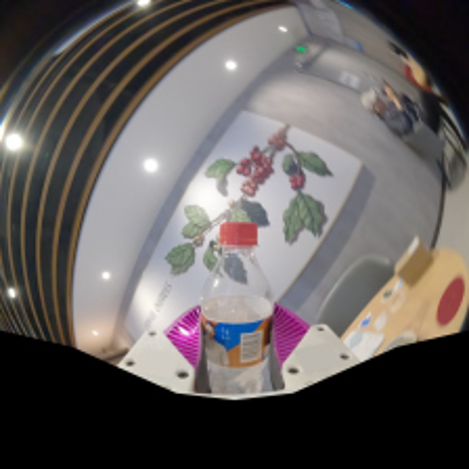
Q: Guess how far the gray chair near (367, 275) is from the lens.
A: About 86.2 cm
